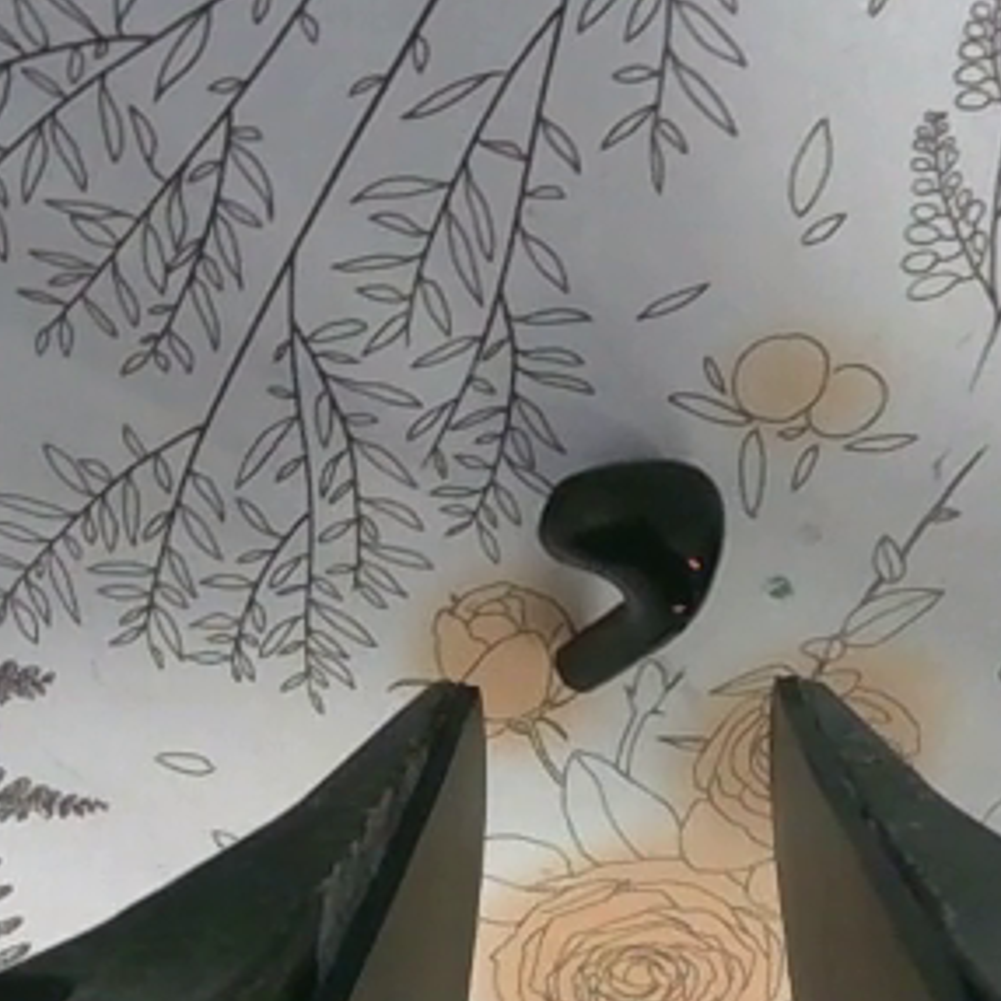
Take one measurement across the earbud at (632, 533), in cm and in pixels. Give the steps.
Real size ≈ 2.0 cm
Opposite edges: (623, 462), (649, 653)
Apparent size = √((649 − 623)² + (653 − 462)²) = 193 px
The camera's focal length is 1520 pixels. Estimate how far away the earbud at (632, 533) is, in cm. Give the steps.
Distance = focal length × real size / apparent size = 1520 × 2.0 / 193 = 15.8 cm
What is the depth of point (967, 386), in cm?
15.5
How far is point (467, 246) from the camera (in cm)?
14.2
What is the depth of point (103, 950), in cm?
8.5
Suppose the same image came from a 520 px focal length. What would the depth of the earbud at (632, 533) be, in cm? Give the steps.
Distance = focal length × real size / apparent size = 520 × 2.0 / 193 = 5.4 cm
